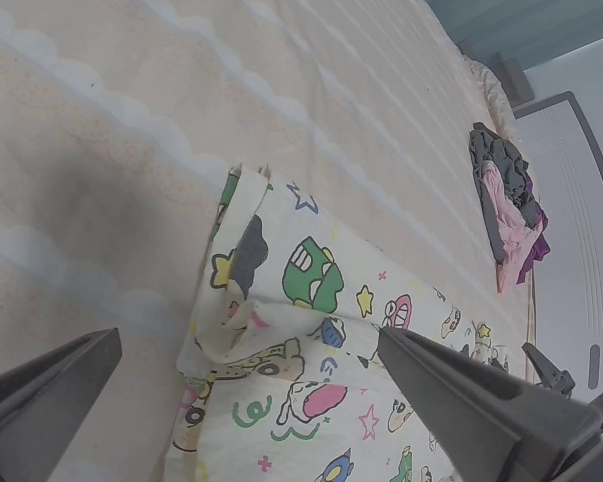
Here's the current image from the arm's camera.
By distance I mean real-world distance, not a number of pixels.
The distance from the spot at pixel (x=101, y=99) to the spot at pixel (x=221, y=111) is 0.07 meters.
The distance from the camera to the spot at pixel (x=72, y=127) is 0.09 meters.
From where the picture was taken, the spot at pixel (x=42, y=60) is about 0.08 meters away.
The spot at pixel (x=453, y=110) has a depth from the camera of 0.57 meters.
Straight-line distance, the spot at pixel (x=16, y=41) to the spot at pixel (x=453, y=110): 0.72 meters.
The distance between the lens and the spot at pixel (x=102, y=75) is 0.10 meters.
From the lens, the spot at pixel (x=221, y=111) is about 0.14 meters away.
